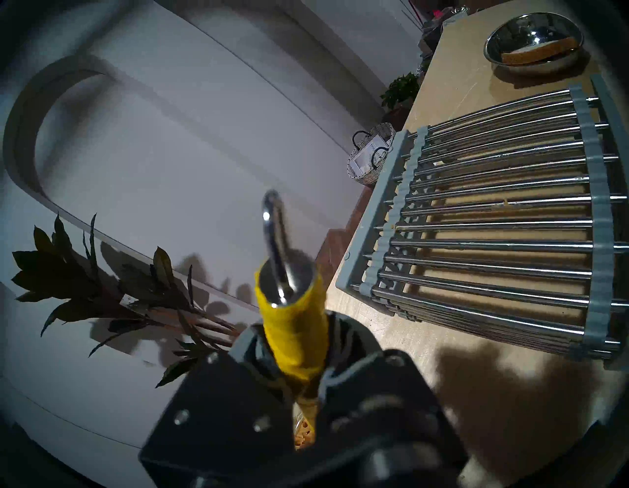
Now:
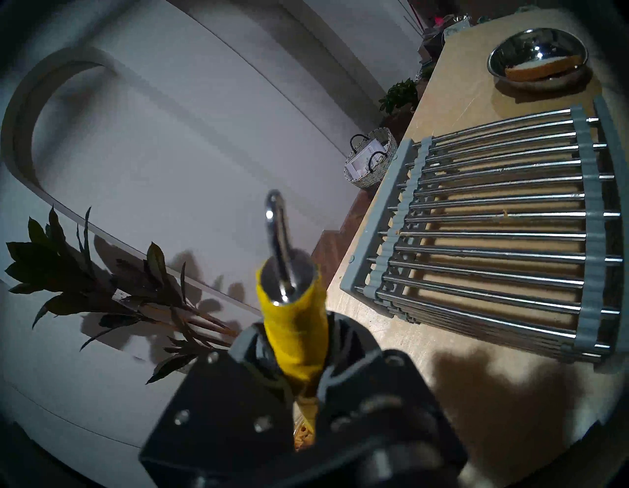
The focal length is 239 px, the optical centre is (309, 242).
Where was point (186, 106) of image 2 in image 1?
[187, 110]
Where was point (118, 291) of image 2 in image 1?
[126, 296]
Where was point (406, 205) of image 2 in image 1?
[402, 198]
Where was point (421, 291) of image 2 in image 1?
[422, 288]
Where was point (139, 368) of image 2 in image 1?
[149, 372]
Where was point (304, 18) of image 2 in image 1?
[301, 17]
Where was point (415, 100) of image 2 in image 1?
[415, 93]
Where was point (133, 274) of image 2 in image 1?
[140, 279]
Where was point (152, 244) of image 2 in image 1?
[158, 249]
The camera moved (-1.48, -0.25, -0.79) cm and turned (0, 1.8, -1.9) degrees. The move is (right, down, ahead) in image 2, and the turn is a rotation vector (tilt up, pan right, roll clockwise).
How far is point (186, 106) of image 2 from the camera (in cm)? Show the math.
Same point in image 1: (187, 110)
Lens distortion: too large to triangulate
Depth: about 120.1 cm
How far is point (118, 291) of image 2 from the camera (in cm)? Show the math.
Same point in image 1: (126, 296)
Lens distortion: too large to triangulate
Depth: about 98.3 cm
